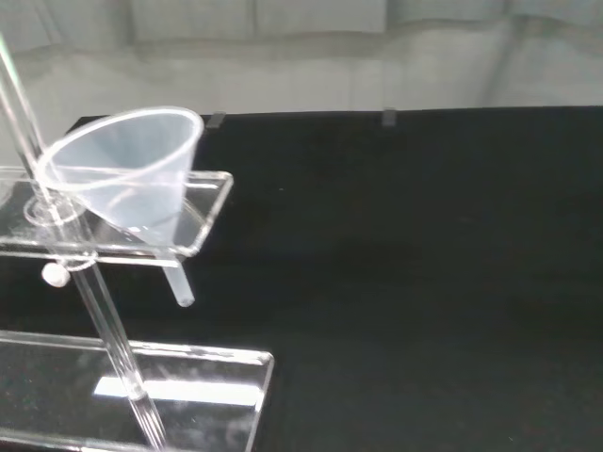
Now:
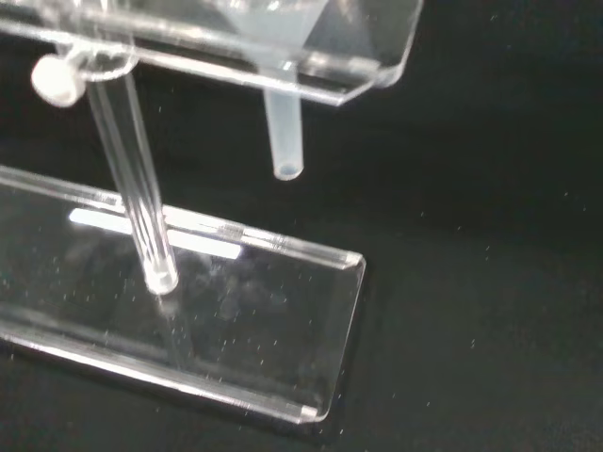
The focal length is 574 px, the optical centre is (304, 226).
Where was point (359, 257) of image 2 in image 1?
[268, 354]
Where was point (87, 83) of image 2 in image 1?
[70, 272]
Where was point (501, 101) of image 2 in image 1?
[372, 234]
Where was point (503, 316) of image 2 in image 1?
[366, 379]
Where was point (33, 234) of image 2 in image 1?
[52, 374]
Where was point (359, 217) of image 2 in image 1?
[271, 329]
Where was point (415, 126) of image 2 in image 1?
[312, 260]
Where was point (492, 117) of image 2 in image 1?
[365, 246]
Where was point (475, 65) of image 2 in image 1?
[355, 211]
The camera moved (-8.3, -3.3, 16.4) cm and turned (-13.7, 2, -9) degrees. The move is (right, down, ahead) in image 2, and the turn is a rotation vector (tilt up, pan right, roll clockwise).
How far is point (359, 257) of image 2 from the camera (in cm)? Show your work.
Match in image 1: (268, 354)
Lens distortion: small
Corrected for the turn = (268, 354) rotated by (13.7, -2, 9) degrees = (240, 207)
Disparity in x = 240 - 359 = -119 px
Pixels from centre = 240 - 304 = -64 px
Depth = (focal length * move right - pixels from centre * move ahead) / disparity = (574 * (-8.3) - (-64) * 16.4) / (-119) = (-4764.2 - (-1049.6)) / (-119) = -3714.6 / (-119) = 31.2 cm
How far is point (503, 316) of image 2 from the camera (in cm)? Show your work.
Match in image 1: (366, 379)
Lens distortion: small
Corrected for the turn = (366, 379) rotated by (13.7, -2, 9) degrees = (331, 244)
Disparity in x = 331 - 503 = -172 px
Pixels from centre = 331 - 304 = 27 px
Depth = (focal length * move right - pixels from centre * move ahead) / disparity = (574 * (-8.3) - 27 * 16.4) / (-172) = (-4764.2 - 442.8) / (-172) = -5207 / (-172) = 30.3 cm
